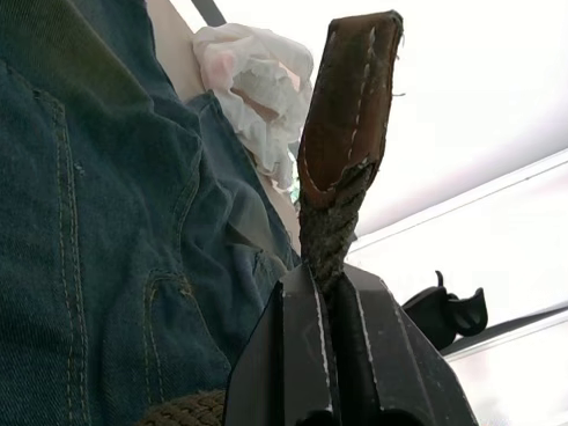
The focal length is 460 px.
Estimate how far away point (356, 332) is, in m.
0.070
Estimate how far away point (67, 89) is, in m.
0.232
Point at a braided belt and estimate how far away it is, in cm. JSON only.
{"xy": [334, 217], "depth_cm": 8.4}
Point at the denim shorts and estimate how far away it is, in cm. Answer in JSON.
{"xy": [21, 205], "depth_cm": 17.2}
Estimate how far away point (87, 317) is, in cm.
17.8
